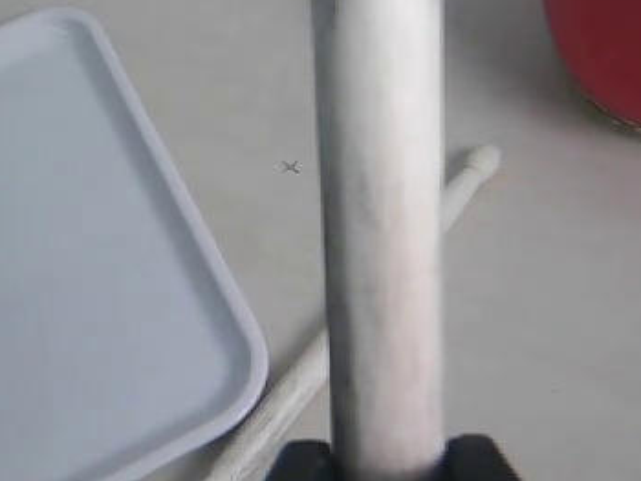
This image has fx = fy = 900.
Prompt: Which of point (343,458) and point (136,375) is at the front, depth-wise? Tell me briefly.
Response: Point (343,458).

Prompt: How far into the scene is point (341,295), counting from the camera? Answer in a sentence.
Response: It's about 99 mm away.

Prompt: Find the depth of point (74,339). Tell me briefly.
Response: 385 mm from the camera.

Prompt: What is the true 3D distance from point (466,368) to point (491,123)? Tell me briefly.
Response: About 123 mm, straight-line.

